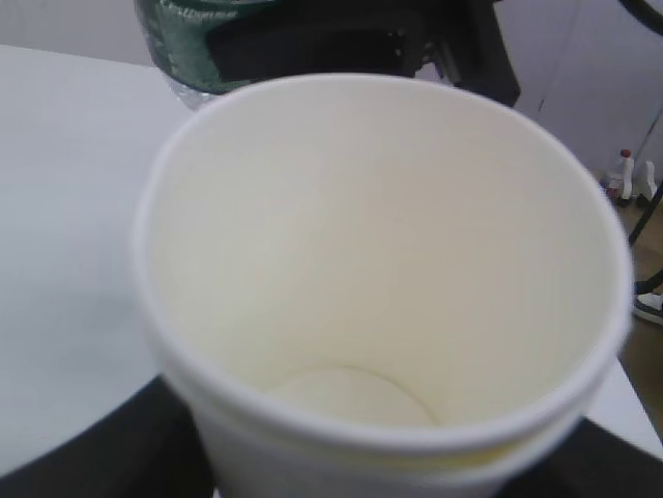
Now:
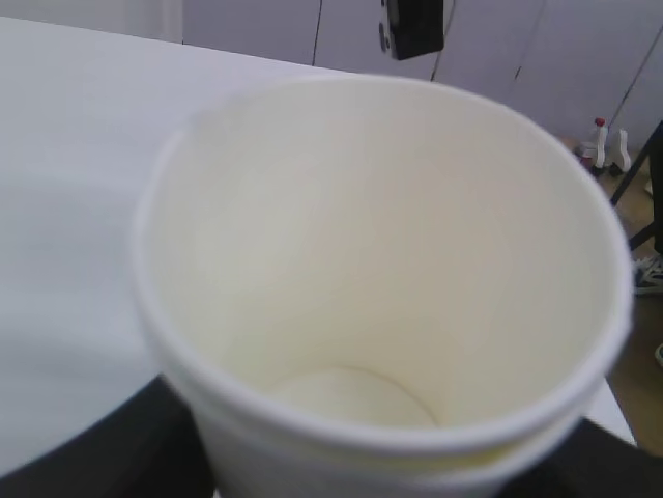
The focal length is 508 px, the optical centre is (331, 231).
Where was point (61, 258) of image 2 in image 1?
[120, 277]
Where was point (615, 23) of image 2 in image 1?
[640, 56]
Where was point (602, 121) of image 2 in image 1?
[628, 153]
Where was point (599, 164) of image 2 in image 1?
[626, 195]
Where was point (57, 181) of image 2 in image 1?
[114, 206]
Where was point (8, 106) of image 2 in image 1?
[68, 137]
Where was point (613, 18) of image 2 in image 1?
[637, 51]
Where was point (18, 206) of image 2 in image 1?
[79, 229]
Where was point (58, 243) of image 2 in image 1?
[117, 263]
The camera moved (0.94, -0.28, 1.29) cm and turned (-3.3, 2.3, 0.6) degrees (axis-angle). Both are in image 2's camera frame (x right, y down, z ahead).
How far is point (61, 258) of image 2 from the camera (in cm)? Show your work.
In image 1: (120, 277)
Lens distortion: small
Corrected for the turn = (120, 277) rotated by (3.3, -2.3, -0.6) degrees = (97, 251)
Disparity in x = 97 - 61 = 36 px
Pixels from centre = 97 - 331 = -234 px
Depth = (focal length * move right - pixels from centre * move ahead) / disparity = (508 * 0.94 - (-234) * 1.29) / 36 = (477.52 - (-301.86)) / 36 = 779.38 / 36 = 21.6 cm
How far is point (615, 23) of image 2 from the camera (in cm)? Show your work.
In image 1: (640, 56)
Lens distortion: small
Corrected for the turn = (640, 56) rotated by (3.3, -2.3, -0.6) degrees = (617, 24)
Disparity in x = 617 - 615 = 2 px, too small to triangulate
Estimated depth: about 139.7 cm
